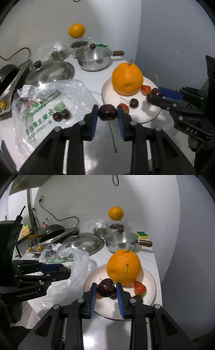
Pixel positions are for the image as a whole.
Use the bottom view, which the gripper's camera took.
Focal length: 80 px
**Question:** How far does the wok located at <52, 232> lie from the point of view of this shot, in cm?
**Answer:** Its depth is about 55.1 cm.

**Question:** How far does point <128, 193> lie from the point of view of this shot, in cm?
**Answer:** Its depth is about 41.8 cm.

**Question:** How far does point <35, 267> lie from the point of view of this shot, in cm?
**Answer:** Its depth is about 12.5 cm.

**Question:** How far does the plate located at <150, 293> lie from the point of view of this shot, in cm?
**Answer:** Its depth is about 17.4 cm.

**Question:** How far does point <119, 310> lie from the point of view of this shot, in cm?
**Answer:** Its depth is about 16.5 cm.

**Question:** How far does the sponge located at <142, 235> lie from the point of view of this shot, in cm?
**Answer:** Its depth is about 49.7 cm.

